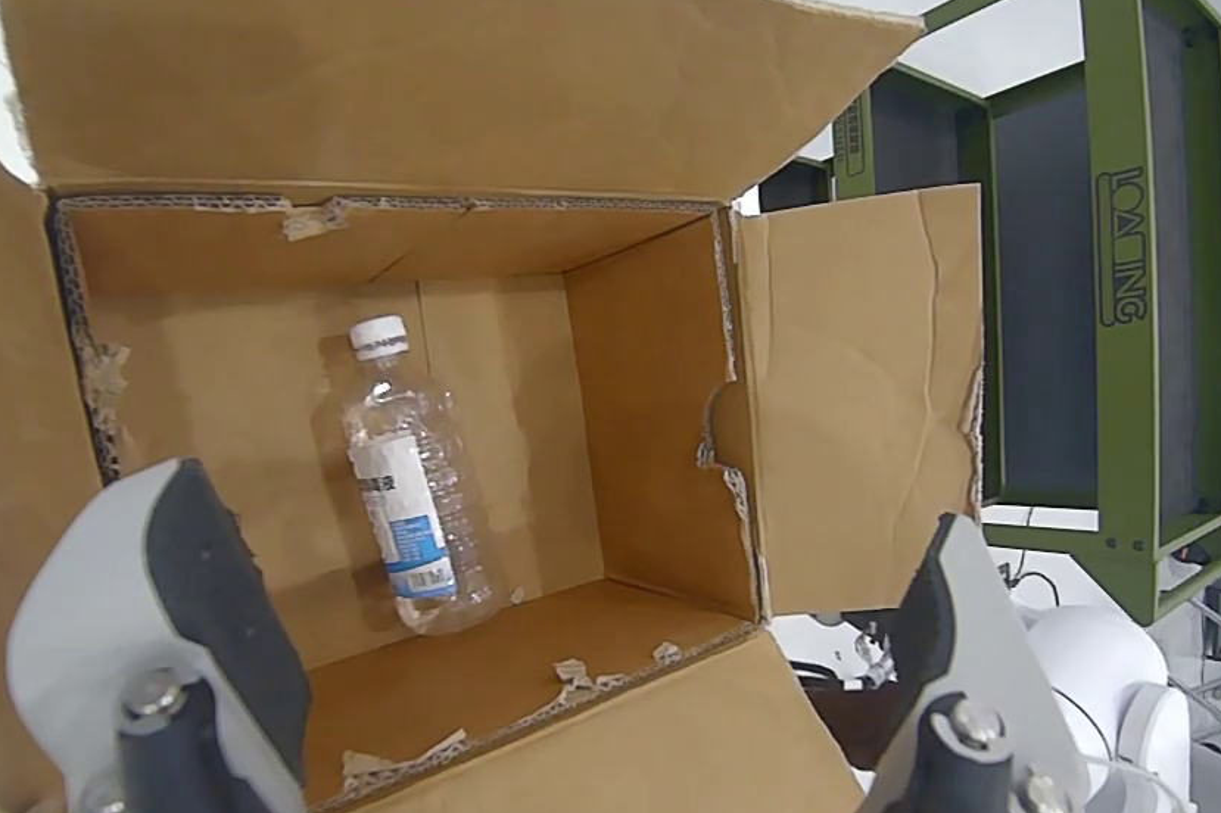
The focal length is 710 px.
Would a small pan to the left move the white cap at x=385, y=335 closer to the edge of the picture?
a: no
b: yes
a
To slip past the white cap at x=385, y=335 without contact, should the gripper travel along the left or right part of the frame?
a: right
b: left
a
